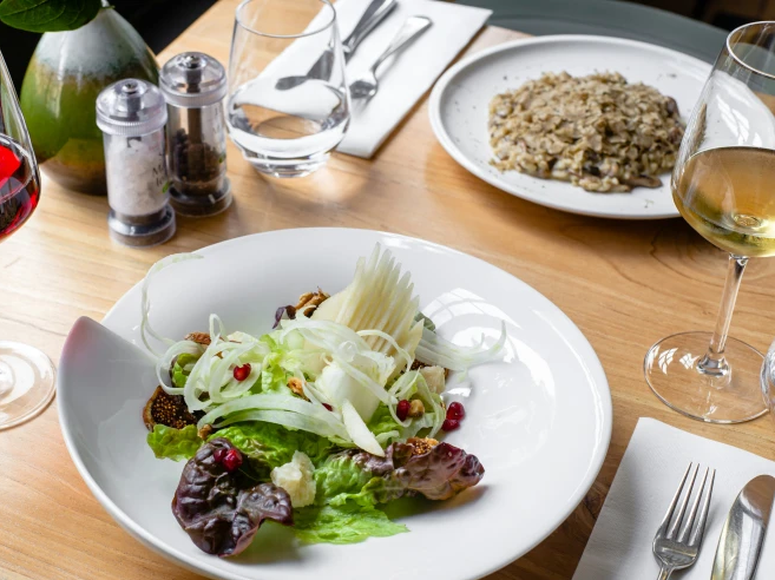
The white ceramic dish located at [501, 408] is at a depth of 74 centimetres.
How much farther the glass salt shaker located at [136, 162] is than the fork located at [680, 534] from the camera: 16 centimetres.
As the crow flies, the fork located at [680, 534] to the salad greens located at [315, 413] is 19 centimetres.
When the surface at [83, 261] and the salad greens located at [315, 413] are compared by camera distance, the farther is the surface at [83, 261].
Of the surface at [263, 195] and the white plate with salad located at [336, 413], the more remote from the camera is the surface at [263, 195].
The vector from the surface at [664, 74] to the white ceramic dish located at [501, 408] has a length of 40 centimetres.
